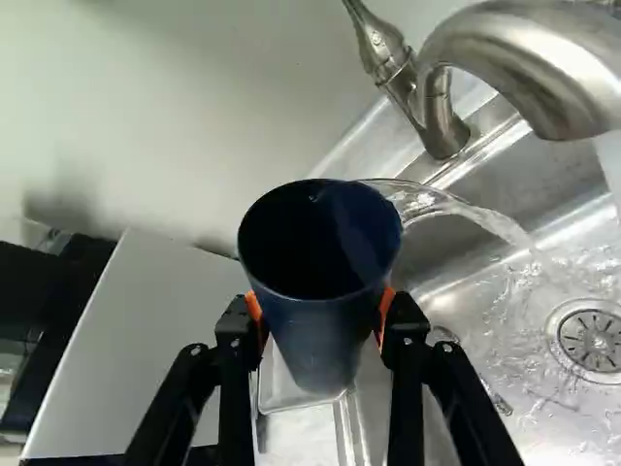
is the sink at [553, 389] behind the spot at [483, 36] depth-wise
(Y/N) Y
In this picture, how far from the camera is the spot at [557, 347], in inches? 13.2 in
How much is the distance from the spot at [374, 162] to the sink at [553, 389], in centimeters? 44.6 cm
